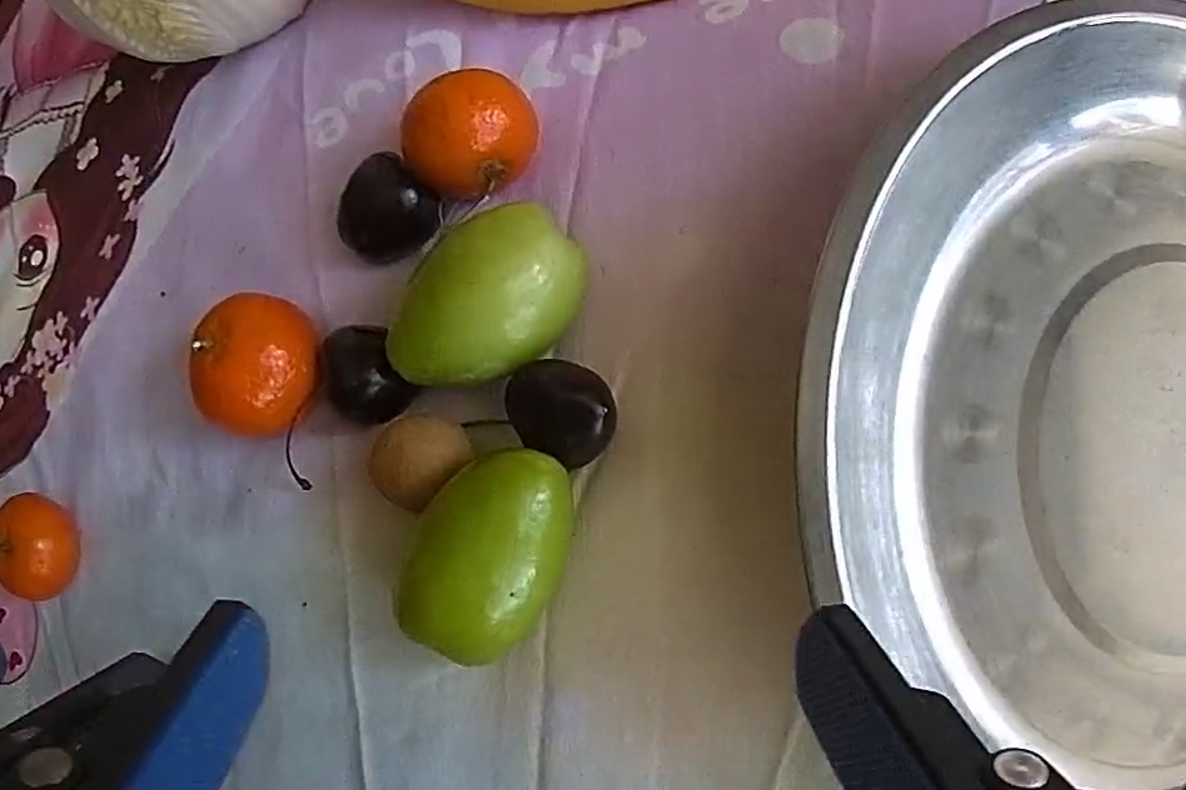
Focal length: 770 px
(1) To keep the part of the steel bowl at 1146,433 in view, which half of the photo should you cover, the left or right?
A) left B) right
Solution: A
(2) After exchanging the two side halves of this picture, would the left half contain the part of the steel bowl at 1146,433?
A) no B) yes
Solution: B
